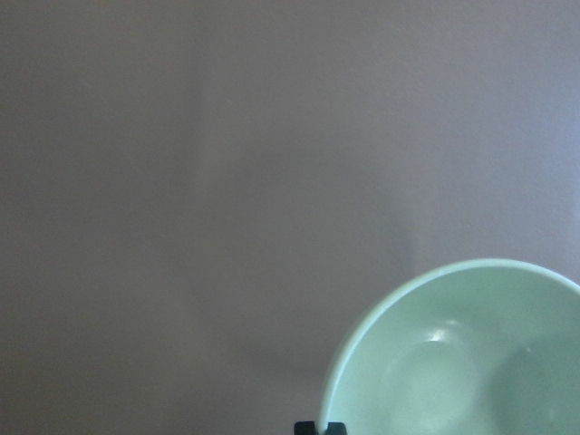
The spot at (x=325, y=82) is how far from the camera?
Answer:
approximately 25.1 centimeters
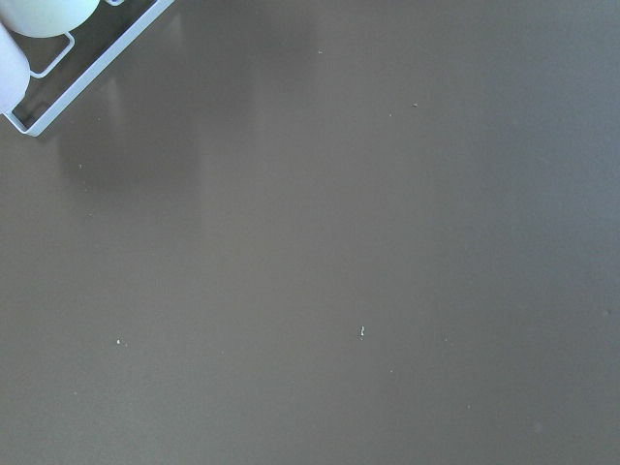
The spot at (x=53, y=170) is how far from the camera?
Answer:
approximately 38.2 centimeters
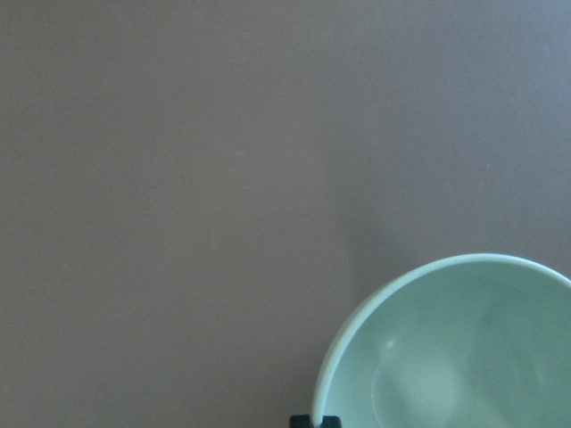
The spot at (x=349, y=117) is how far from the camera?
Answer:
approximately 22.7 centimeters
